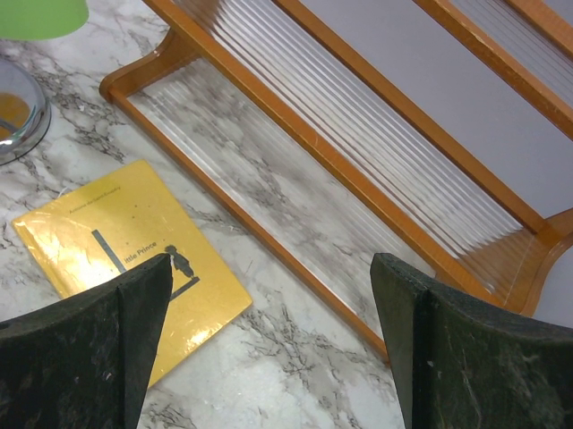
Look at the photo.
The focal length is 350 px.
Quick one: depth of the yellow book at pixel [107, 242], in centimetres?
36.8 centimetres
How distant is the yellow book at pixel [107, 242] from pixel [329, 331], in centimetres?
26.8 centimetres
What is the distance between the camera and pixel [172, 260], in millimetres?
381 millimetres
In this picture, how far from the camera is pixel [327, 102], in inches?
21.9 inches
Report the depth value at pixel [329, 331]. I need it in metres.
0.419 metres
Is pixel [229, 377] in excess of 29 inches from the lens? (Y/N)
N
